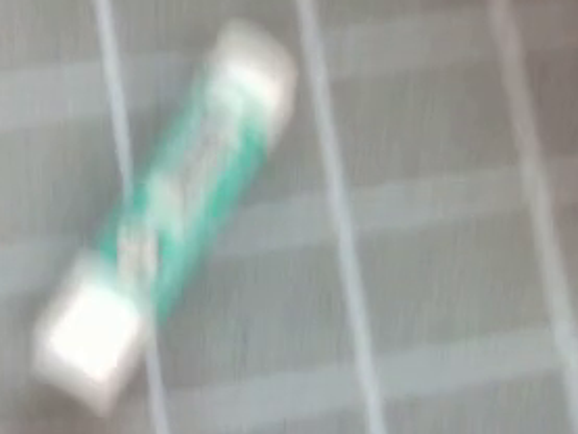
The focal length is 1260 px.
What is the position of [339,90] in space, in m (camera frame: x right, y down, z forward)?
(0.013, -0.033, 0.328)

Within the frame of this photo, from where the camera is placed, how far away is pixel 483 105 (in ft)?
1.07

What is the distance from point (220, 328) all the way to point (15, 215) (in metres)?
0.06

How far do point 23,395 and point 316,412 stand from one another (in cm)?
6.9

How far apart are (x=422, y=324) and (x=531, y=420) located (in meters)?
0.04

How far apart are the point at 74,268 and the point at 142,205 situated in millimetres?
24

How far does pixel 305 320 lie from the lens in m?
0.31

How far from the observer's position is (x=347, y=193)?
1.050 ft

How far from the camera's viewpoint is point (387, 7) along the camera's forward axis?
0.33m

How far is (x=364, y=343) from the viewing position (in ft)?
1.01

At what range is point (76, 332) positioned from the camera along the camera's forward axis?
296 mm

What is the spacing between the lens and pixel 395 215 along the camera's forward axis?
0.32 meters

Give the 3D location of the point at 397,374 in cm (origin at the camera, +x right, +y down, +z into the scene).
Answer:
(2.6, 3.9, 30.6)

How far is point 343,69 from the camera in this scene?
0.33 metres

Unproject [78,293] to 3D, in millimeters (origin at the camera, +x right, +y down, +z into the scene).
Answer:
(-48, 18, 297)

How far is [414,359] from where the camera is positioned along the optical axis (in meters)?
0.31

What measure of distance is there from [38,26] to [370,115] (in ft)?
0.29

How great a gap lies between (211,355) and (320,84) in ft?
0.25
